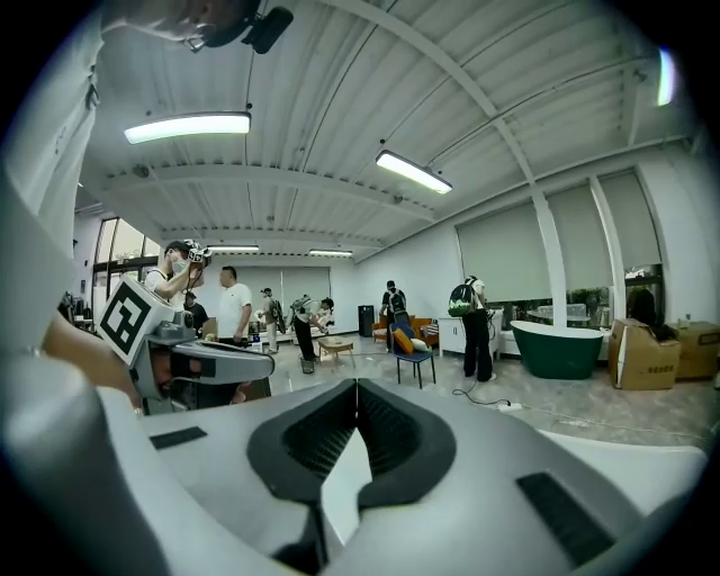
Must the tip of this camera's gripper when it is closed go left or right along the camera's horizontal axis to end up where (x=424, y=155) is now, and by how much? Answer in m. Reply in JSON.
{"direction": "right", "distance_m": 0.804}

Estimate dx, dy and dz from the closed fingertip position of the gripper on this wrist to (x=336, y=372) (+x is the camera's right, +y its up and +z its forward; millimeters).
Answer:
(-385, -1207, 2544)

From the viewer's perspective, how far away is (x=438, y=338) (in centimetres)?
324.9

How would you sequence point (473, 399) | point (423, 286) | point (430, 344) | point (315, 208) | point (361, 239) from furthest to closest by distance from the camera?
1. point (361, 239)
2. point (423, 286)
3. point (430, 344)
4. point (315, 208)
5. point (473, 399)

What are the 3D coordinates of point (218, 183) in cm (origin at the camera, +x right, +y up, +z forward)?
(-191.1, 151.7, 164.4)

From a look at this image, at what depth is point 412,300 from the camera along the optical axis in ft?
13.67

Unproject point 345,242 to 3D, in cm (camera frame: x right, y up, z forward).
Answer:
(-37.3, 135.6, 415.3)

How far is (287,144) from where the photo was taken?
4.535 ft

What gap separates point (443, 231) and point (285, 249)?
4.07 meters

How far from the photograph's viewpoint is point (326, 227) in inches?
143.65

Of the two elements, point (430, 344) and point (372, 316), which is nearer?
point (430, 344)

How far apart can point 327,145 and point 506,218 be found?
296.3cm

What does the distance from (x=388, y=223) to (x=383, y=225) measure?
16.0 centimetres

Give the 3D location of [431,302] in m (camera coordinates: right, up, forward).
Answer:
(1.596, -0.129, 3.677)

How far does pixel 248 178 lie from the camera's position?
1.54 metres

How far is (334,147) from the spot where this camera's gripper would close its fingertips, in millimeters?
2258

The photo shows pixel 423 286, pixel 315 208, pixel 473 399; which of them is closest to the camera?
pixel 473 399

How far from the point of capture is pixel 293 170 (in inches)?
70.51

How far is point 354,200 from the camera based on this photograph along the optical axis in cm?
269.5

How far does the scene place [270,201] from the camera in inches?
93.81

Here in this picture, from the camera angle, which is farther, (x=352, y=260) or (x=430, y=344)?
(x=352, y=260)

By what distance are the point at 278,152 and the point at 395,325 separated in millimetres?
2555

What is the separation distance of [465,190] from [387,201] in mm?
1397

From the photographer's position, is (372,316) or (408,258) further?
(372,316)

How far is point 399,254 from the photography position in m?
4.46

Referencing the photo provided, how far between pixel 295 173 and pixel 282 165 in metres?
0.18

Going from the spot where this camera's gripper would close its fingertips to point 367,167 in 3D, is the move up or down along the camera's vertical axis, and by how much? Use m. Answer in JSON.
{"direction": "up", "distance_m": 1.729}
